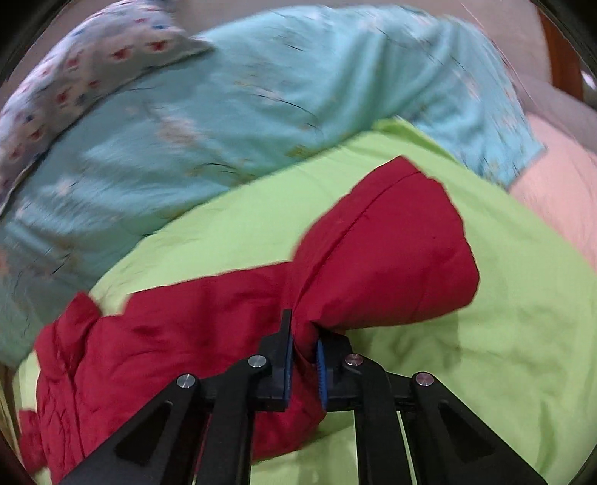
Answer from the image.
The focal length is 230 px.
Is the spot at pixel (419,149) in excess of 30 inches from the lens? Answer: No
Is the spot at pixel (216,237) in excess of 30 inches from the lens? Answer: No
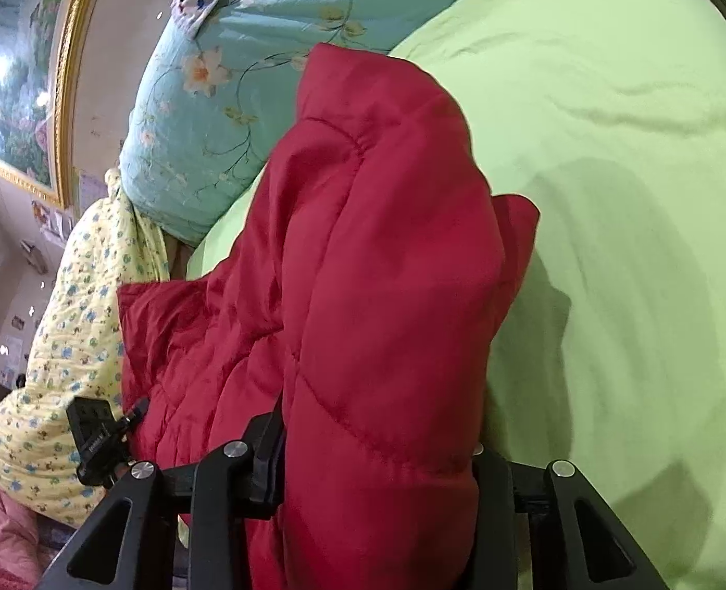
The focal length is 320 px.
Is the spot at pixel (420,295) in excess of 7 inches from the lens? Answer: No
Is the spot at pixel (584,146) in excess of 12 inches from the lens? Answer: No
